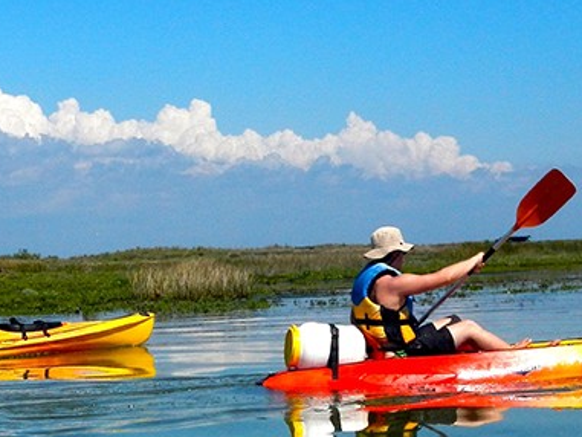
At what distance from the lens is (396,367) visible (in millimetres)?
9703

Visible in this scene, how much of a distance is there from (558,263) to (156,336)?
29.0 m

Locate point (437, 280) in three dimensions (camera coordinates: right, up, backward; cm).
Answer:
(113, -48, -942)

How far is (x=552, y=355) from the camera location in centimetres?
996

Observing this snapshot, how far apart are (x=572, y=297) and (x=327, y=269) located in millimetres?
20149

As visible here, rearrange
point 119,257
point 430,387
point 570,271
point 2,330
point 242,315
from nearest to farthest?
1. point 430,387
2. point 2,330
3. point 242,315
4. point 570,271
5. point 119,257

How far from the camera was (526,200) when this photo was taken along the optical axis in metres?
11.1

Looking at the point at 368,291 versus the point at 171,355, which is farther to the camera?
the point at 171,355

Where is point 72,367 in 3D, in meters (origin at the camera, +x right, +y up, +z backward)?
(-2.63, -1.79, -14.68)

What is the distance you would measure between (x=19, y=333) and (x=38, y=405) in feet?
16.5

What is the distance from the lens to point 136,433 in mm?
8894

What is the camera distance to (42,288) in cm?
3612

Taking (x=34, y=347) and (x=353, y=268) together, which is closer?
(x=34, y=347)

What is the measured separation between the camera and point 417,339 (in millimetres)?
9983

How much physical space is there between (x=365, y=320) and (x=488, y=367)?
3.47 ft

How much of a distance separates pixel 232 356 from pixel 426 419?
6.07 m

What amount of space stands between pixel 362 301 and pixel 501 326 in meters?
9.14

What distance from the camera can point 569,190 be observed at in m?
10.9

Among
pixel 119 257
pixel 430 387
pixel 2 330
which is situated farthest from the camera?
pixel 119 257

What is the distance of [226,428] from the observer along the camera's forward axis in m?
8.90

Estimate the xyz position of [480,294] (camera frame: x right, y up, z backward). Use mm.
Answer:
(4625, -1848, -29859)

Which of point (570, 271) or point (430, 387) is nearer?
point (430, 387)

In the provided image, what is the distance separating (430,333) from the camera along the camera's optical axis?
10002 mm
